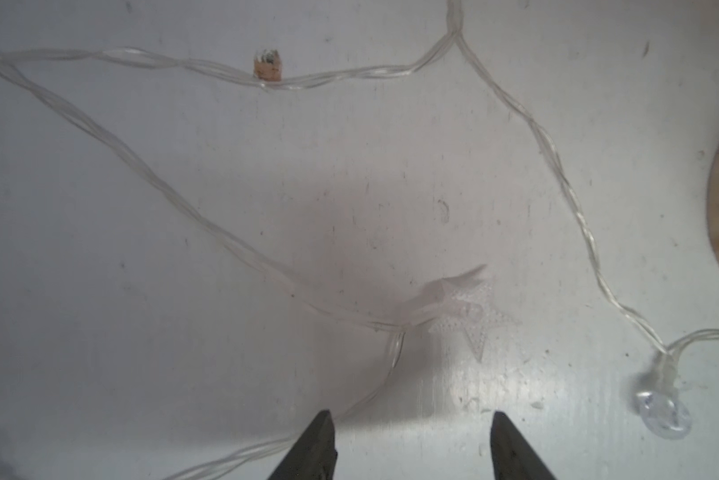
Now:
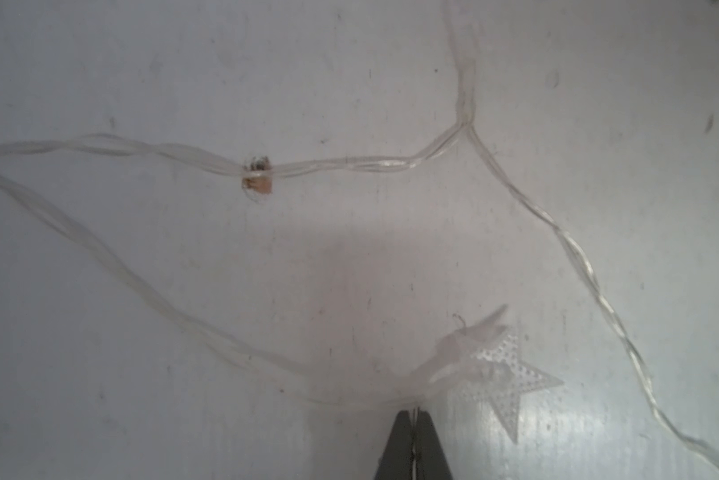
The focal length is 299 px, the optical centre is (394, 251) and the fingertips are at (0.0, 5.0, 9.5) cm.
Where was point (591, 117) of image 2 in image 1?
[554, 35]
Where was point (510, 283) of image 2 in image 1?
[485, 175]
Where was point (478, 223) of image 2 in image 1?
[463, 121]
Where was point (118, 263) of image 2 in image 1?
[144, 161]
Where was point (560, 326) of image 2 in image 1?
[525, 214]
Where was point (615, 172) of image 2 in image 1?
[573, 84]
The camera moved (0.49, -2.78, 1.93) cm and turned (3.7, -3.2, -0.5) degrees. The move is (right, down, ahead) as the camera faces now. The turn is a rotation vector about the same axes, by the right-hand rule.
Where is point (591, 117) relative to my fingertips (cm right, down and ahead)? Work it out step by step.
Same point in image 1: (554, 35)
Lens distortion: small, but non-square pixels can throw off triangulation
Depth by eye ≈ 9.6 cm
Right of the camera ≈ 6.3 cm
Down from the camera ≈ -4.1 cm
Offset = (right, down, depth) - fingertips = (6.3, -4.1, 9.6) - (0.0, 5.0, 9.5) = (6.3, -9.1, 0.1) cm
Between the fingers? no
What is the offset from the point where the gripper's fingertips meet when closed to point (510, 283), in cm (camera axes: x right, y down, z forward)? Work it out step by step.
Same point in image 1: (485, 175)
Lens distortion: small, but non-square pixels can throw off triangulation
Depth by eye ≈ 9.5 cm
Right of the camera = (x - centre x) * depth / focal length = (510 - 394) * 9.5 / 299 = 3.7 cm
Down from the camera = (y - centre y) * depth / focal length = (283 - 251) * 9.5 / 299 = 1.0 cm
Offset = (right, down, depth) - fingertips = (3.7, 1.0, 9.5) - (0.0, 5.0, 9.5) = (3.7, -4.0, 0.0) cm
Between the fingers? no
